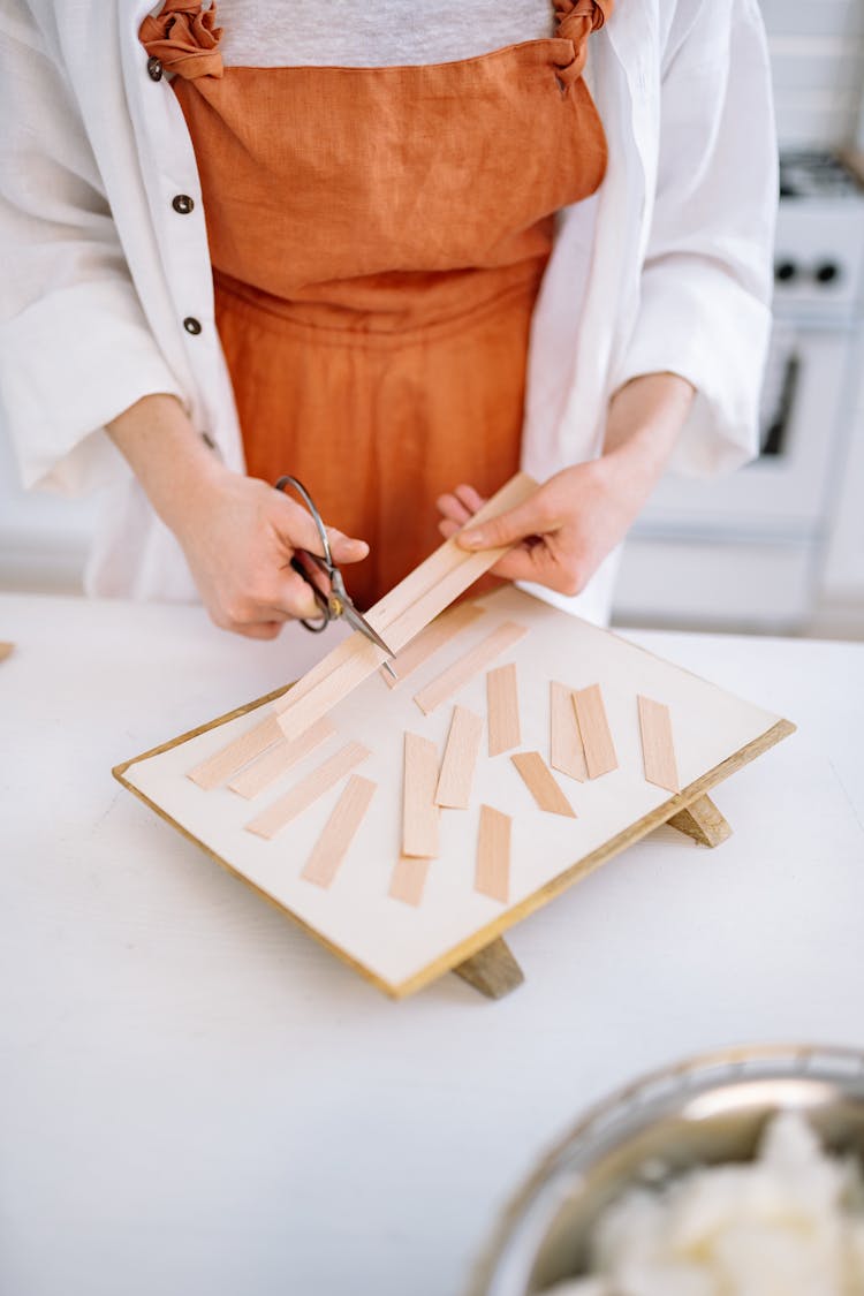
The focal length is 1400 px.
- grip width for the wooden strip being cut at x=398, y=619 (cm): 3
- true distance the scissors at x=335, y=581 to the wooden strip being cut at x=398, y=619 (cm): 5
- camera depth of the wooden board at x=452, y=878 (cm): 70
